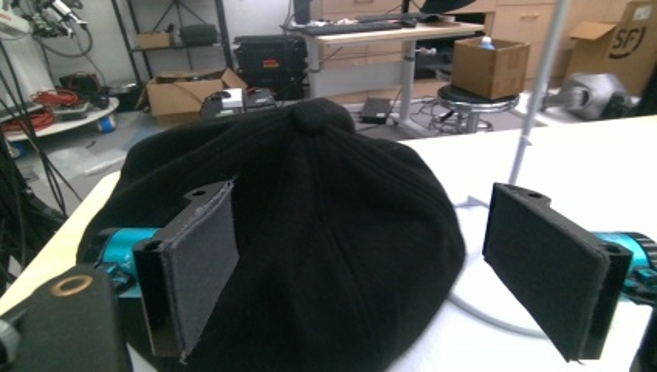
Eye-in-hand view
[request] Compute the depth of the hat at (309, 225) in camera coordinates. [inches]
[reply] 6.5
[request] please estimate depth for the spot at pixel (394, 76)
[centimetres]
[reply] 196.9
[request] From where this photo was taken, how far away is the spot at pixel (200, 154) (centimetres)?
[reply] 17.5
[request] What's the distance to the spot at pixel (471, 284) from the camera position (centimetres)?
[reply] 22.3
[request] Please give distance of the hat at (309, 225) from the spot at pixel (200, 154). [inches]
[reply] 2.7
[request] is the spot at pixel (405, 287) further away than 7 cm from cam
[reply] yep
